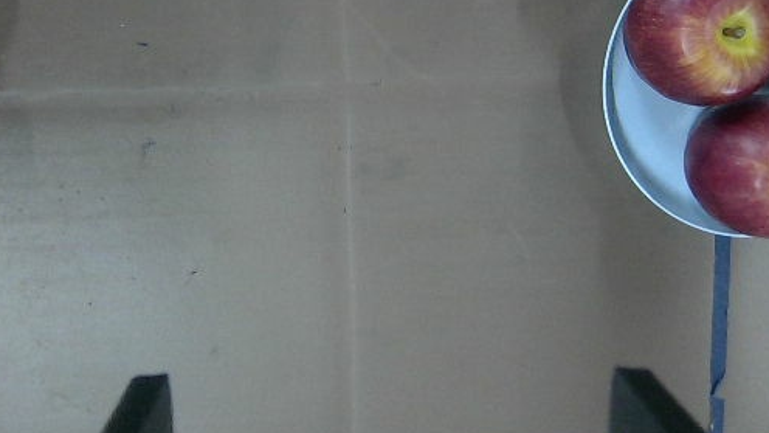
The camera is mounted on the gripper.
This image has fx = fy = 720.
> For alignment with the plate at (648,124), is a rightward move of the end effector required? Answer yes or no.
yes
> How far across, left or right, is the apple at (707,27) from the jaws? Round it. Say it as you would aloud.
right by seven inches
> how much further forward from the jaw tips to the apple at (707,27)
Round it. Say it as you would aloud.
eight inches
> Along the approach axis only, how far from the fingertips to the plate? Round it. Say it as you would aloud.
eleven inches
